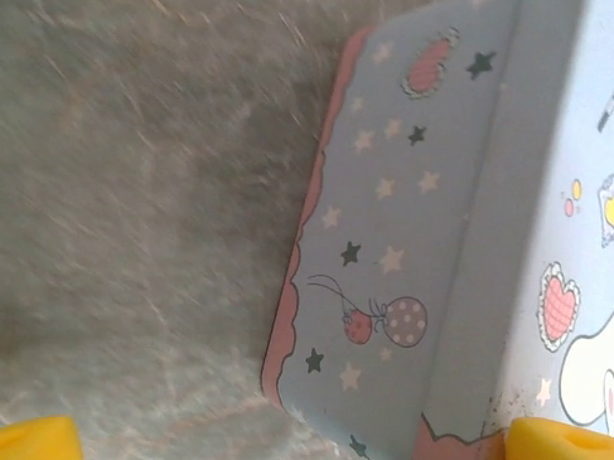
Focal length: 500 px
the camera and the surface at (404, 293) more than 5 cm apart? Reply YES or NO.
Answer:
YES.
